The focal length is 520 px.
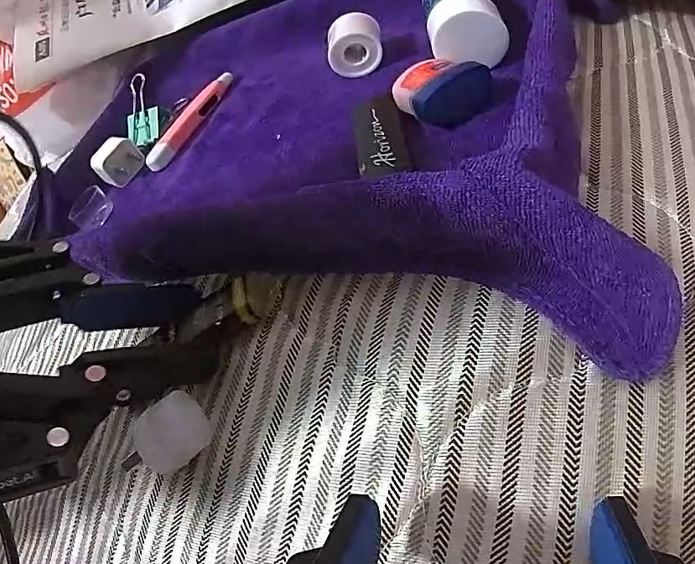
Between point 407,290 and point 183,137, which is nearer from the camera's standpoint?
point 407,290

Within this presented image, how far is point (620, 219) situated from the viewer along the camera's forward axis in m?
0.152

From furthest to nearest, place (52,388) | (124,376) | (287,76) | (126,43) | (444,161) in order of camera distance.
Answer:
1. (126,43)
2. (287,76)
3. (444,161)
4. (124,376)
5. (52,388)

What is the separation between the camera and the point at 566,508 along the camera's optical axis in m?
0.108

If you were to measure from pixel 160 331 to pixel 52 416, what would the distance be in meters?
0.069

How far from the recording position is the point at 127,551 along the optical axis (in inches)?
6.38

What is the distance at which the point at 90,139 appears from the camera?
1.146 ft

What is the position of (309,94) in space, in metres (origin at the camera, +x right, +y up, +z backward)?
(-0.026, 0.106, -0.281)

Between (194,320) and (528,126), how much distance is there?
0.449ft

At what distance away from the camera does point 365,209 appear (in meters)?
0.154

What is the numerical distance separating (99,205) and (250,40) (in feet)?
0.495

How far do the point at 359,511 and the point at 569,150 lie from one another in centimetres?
12.6

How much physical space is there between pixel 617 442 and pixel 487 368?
0.043 meters

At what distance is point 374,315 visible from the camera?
0.169 m

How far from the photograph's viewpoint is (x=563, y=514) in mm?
108

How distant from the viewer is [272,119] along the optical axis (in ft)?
0.918

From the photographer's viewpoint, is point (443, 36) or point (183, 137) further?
point (183, 137)

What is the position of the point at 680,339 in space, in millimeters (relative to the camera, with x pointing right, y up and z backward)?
(90, -13, -119)

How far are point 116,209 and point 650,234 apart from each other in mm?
300

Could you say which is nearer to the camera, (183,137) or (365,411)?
(365,411)

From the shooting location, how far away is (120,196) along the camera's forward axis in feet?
1.046

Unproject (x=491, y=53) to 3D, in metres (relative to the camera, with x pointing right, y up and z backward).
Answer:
(0.059, 0.109, -0.217)

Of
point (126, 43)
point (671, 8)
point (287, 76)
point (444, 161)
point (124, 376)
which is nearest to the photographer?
point (124, 376)
